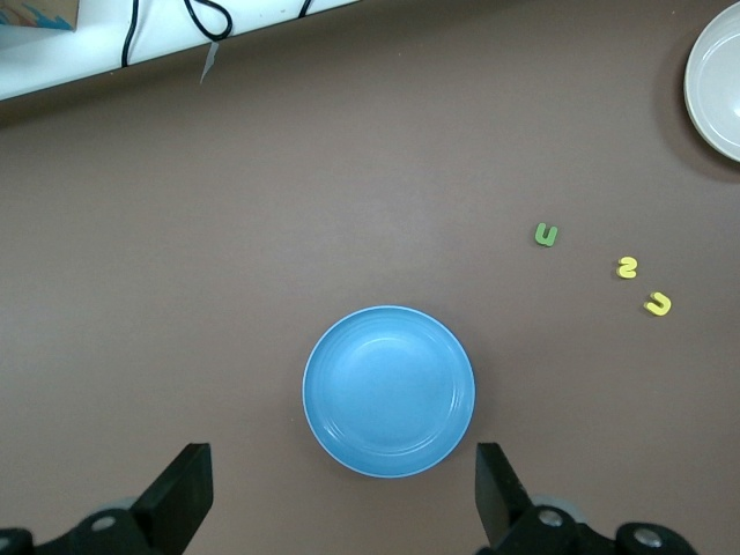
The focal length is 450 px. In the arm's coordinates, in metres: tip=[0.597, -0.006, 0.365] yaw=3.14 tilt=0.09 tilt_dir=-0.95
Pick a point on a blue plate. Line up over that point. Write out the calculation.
Blue plate: at (389, 386)
Going straight down, the gripper lands at: (382, 331)
Gap right in the picture ~ 0.007 m
Gap up in the picture ~ -0.066 m
Picture right, in the arm's axes = (cos(yaw), sin(yaw)) = (cos(3.14), sin(3.14)) = (-1.000, 0.002)
Picture up, in the arm's axes = (-sin(yaw), cos(yaw)) = (-0.002, -1.000)
Move = gap right * picture right + gap up * picture up = 0.007 * (-1.000, 0.002) + (-0.066) * (-0.002, -1.000) = (-0.007, 0.066) m
New position = tip + move = (0.597, -0.006) + (-0.007, 0.066) = (0.590, 0.060) m
Length of the move = sqrt((-0.007)**2 + 0.066**2) = 0.066 m
Lined up already (within 0.02 m)? 0.066 >= 0.02, so no
